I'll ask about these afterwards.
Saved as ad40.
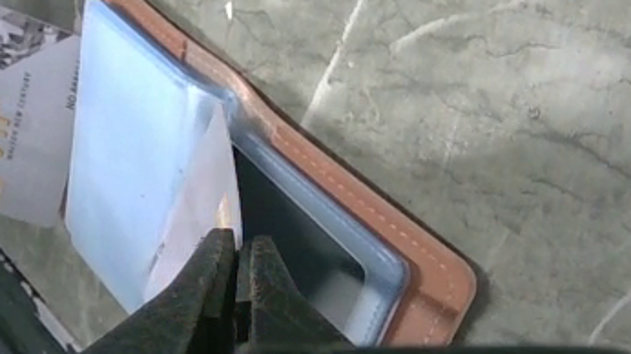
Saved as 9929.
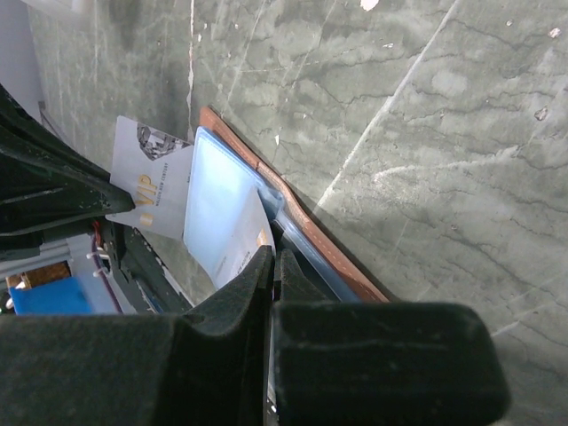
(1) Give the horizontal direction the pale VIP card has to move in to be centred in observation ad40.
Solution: Right
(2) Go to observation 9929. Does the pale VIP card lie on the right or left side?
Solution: Left
